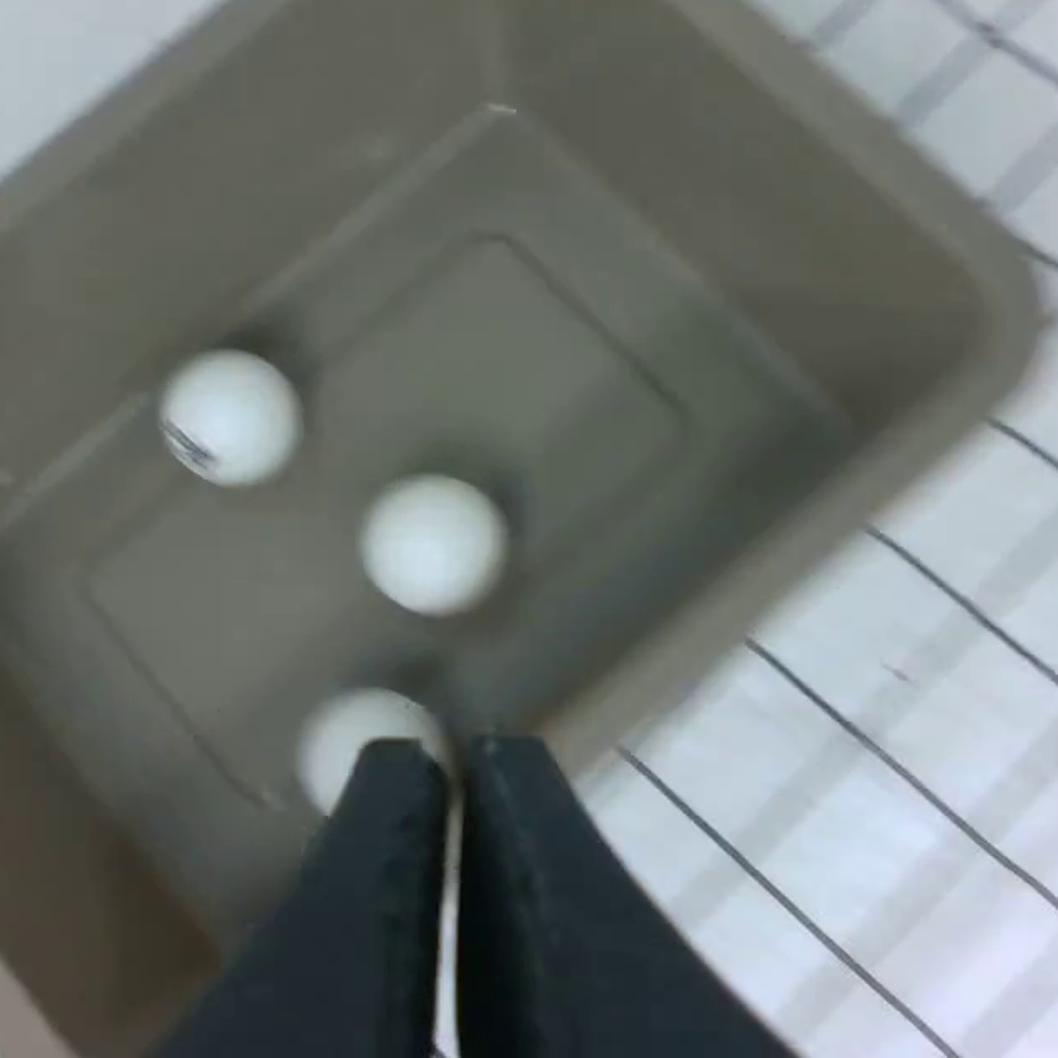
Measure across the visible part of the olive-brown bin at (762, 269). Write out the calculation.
True size ≈ 21.8 cm
Opposite edges: (79, 118), (597, 758)
Size in pixels = √((597 - 79)² + (758 - 118)²) = 823 px
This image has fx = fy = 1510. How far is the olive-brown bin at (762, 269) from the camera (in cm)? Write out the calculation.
Depth = focal length · true size / size in pixels = 1510 · 21.8 / 823 = 40.0 cm
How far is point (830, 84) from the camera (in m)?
0.390
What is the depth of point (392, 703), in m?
0.436
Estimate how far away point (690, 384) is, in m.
0.461
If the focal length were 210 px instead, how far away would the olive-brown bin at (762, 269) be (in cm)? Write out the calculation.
Depth = focal length · true size / size in pixels = 210 · 21.8 / 823 = 5.6 cm
